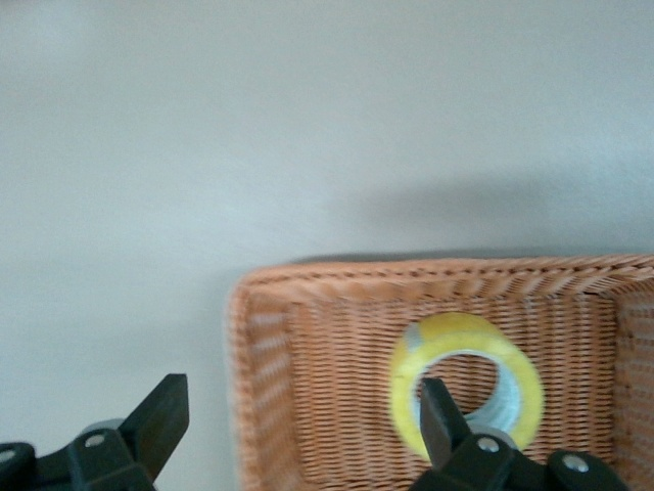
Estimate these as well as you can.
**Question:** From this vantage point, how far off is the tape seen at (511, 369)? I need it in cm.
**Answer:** Estimated at 29.4 centimeters.

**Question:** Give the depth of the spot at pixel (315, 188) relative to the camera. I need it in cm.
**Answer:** Somewhere near 34.6 centimeters.

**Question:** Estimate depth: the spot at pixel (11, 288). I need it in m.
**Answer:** Maybe 0.387 meters.

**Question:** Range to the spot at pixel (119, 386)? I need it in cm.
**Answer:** Its depth is about 38.4 centimeters.

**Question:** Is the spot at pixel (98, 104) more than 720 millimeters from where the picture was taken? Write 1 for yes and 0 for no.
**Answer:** 0

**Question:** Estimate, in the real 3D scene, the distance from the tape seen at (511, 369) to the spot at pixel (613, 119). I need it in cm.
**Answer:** About 21.6 centimeters.

